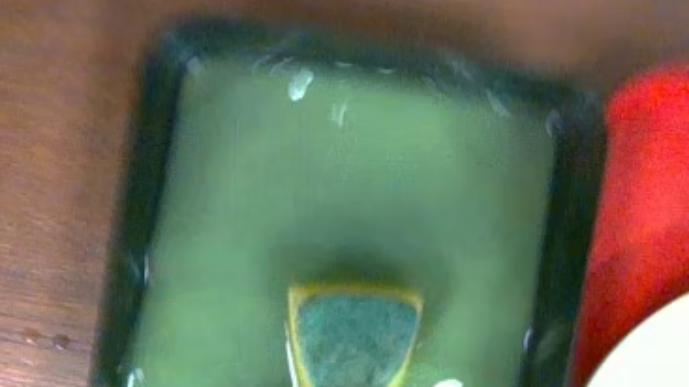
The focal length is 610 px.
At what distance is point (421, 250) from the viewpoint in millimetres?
273

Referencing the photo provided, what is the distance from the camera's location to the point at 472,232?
0.274 metres

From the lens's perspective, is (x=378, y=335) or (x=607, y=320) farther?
(x=607, y=320)

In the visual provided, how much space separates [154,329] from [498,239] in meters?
0.160

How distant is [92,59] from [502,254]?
208 millimetres

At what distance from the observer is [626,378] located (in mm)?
267

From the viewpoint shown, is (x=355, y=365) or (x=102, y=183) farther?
(x=102, y=183)

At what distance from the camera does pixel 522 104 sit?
0.274 meters

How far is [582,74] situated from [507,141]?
0.048 m

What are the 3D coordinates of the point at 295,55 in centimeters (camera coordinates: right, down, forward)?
(-2.2, -6.0, 26.9)

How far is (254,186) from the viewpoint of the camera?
275 mm

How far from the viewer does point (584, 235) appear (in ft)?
0.792

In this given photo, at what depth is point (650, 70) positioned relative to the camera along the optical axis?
11.12 inches

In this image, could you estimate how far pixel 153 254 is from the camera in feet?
0.892

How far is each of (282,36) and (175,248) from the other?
105mm

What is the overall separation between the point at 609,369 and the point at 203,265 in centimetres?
18.3

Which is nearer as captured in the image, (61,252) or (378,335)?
(378,335)

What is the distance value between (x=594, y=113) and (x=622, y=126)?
0.148 ft

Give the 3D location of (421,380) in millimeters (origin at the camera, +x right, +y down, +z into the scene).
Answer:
(34, 84, 270)

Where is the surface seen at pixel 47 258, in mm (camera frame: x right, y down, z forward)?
(-138, 30, 278)

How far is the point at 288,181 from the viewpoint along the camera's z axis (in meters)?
0.275
